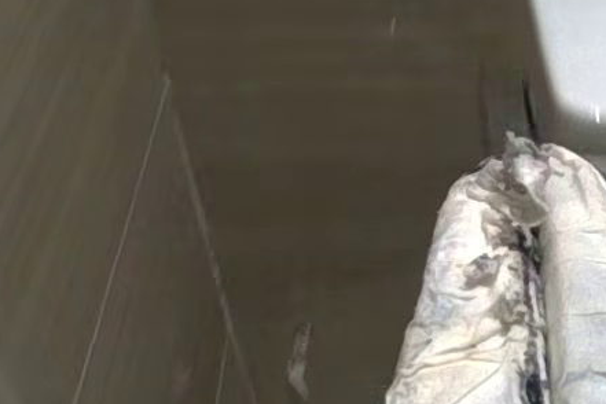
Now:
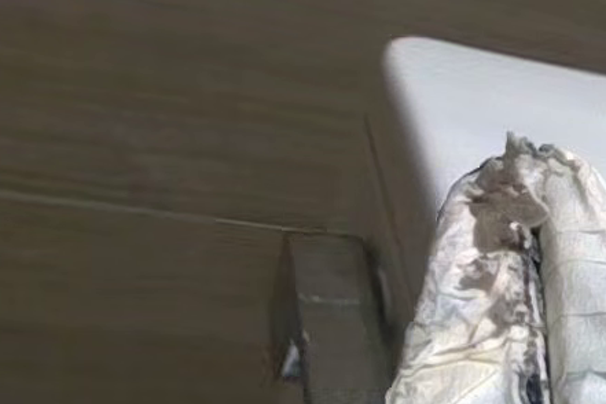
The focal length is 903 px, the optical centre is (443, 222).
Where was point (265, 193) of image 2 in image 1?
[489, 54]
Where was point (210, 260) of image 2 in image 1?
[462, 104]
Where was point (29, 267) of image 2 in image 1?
[353, 124]
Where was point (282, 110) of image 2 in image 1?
out of view
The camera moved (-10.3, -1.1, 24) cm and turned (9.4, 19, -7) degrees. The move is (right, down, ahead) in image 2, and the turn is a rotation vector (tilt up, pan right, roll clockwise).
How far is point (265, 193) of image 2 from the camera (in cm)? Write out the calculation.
Match in image 1: (489, 54)
Lens distortion: small
With the camera's turn undone = (489, 54) rotated by (-9.4, -19, 7) degrees = (196, 190)
Parallax in x = 196 - 265 = -69 px
Pixels from centre = 196 - 443 = -247 px
Depth = (focal length * move right - pixels from centre * move ahead) / parallax = (903 * (-10.3) - (-247) * 24) / (-69) = (-9300.9 - (-5928)) / (-69) = -3372.9 / (-69) = 48.9 cm
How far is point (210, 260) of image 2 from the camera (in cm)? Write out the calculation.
Match in image 1: (462, 104)
Lens distortion: small
With the camera's turn undone = (462, 104) rotated by (-9.4, -19, 7) degrees = (160, 236)
Parallax in x = 160 - 210 = -50 px
Pixels from centre = 160 - 443 = -283 px
Depth = (focal length * move right - pixels from centre * move ahead) / parallax = (903 * (-10.3) - (-283) * 24) / (-50) = (-9300.9 - (-6792)) / (-50) = -2508.9 / (-50) = 50.2 cm
